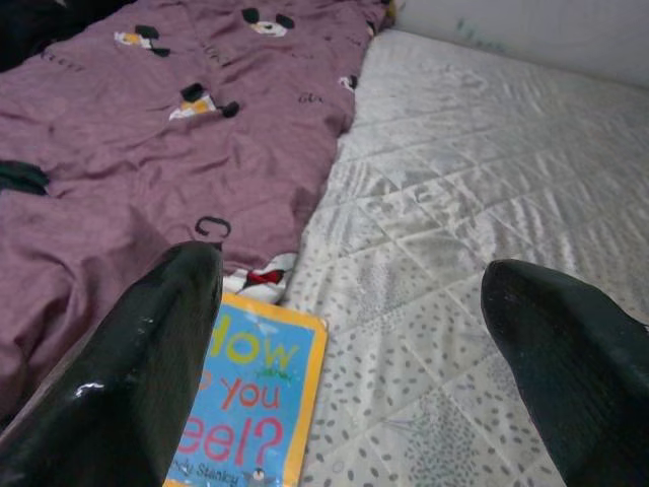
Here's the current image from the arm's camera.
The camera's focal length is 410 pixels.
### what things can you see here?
a children's book, a purple cartoon-print blanket, a quilted white sheet, gripper fingers

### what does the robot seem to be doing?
it looks like it's reaching toward something on a bed, maybe to pick it up or just after putting it down.

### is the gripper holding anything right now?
nothing that can be seen, its fingers are open

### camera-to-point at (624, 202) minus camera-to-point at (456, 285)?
Around 8.7 in

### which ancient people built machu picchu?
the inca built machu picchu in the 15th century.

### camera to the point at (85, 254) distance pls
Around 13.8 in

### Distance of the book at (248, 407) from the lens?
Around 14.3 in

